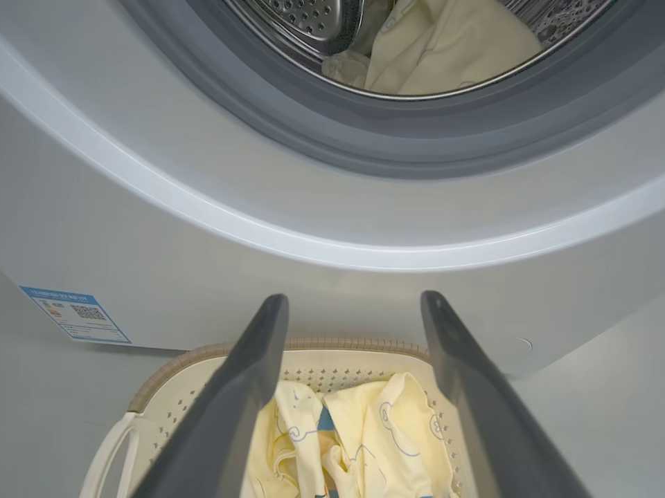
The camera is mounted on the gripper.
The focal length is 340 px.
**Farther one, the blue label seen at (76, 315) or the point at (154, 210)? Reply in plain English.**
Between the point at (154, 210) and the blue label seen at (76, 315), the one that lies farther from the camera is the blue label seen at (76, 315).

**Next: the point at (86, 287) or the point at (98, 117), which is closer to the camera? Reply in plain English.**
Of the two, the point at (86, 287) and the point at (98, 117), the one nearest the camera is the point at (98, 117).

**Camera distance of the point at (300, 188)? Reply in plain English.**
Measured from the camera, the point at (300, 188) is 19 cm away.

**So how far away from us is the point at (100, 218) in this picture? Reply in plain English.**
The photo places the point at (100, 218) at a depth of 17 cm.

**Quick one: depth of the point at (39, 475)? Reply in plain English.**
The estimated depth of the point at (39, 475) from the camera is 27 cm.

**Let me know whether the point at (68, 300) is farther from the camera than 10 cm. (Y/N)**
Y.

